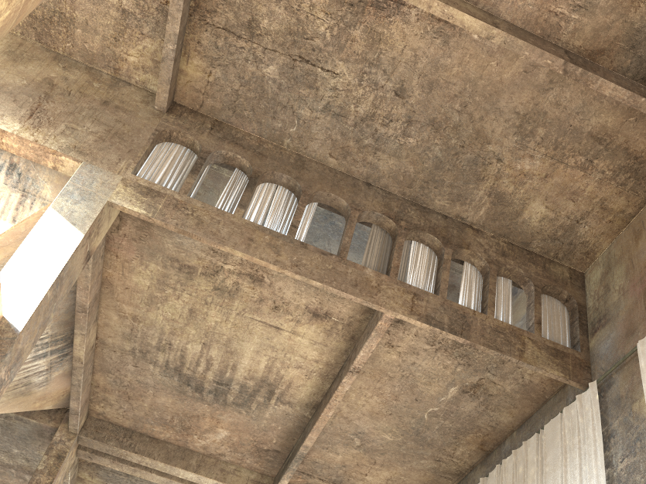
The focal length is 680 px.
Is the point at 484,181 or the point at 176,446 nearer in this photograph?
the point at 484,181

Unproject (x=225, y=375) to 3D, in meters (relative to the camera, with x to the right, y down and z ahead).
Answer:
(-1.93, 2.62, 13.29)

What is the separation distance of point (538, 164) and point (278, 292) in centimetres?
480

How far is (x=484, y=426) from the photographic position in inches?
500

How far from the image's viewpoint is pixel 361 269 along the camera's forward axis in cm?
1077

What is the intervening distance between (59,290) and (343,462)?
791 centimetres

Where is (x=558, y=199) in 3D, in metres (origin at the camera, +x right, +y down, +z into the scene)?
(4.04, -0.72, 11.76)

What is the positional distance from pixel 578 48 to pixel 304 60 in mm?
4070

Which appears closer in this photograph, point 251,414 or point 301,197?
point 301,197

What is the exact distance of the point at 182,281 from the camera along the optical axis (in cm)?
1175

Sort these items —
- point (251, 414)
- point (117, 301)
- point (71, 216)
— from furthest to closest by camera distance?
point (251, 414)
point (117, 301)
point (71, 216)

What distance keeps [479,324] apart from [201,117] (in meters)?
5.82

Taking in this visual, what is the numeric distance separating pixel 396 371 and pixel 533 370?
2.59 meters

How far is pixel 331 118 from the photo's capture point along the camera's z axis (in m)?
11.7

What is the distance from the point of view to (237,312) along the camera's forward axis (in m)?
12.0

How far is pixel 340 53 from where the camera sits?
35.9 feet

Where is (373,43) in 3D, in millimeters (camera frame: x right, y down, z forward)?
(764, -2933, 10745)

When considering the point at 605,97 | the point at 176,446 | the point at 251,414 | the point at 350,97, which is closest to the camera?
the point at 605,97

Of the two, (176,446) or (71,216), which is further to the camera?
(176,446)

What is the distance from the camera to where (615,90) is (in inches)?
394

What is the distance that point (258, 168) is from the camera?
11.6m

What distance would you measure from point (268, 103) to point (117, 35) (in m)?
2.57

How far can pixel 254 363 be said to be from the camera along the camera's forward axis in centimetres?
1284
